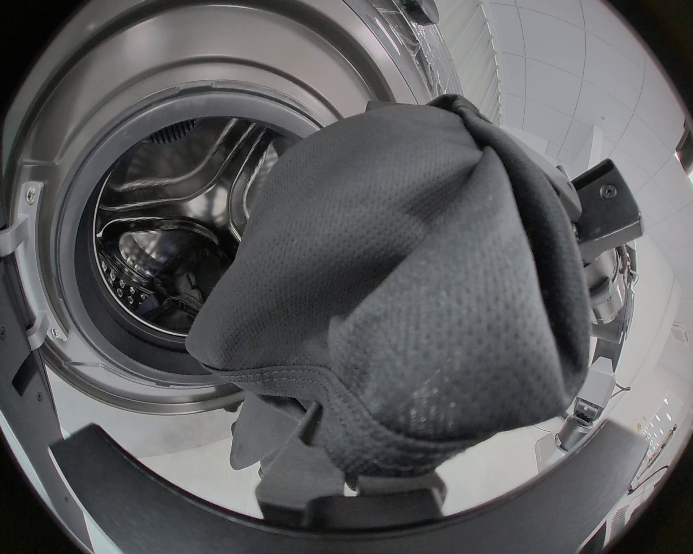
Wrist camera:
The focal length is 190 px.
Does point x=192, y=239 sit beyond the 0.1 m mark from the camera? Yes.
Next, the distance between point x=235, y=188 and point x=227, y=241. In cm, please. About 12 cm.
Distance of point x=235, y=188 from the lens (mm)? Looks like 332 mm.
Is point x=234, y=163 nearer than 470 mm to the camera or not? Yes.
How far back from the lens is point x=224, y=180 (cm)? I'd estimate 31 cm.
